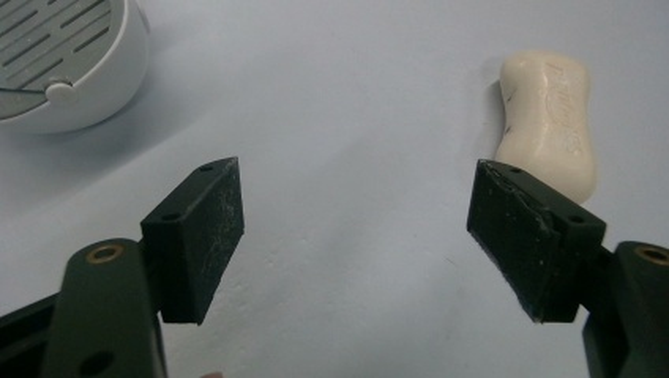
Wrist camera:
Q: How distant is the soap at pixel [548, 122] from the surface at [302, 107] in mm?
A: 130 millimetres
Q: Which of the surface at [403, 163] and the surface at [414, 325] is at the front, depth-wise?
A: The surface at [414, 325]
Q: Would you say the surface at [538, 230] is behind the soap at pixel [548, 122], depth-wise, from the camera's view?
A: No
Q: Out of the surface at [302, 107] and the surface at [325, 317], which is closer in?
A: The surface at [325, 317]
Q: Could you estimate how far the surface at [388, 136] is from the camera in mm?
A: 195 millimetres
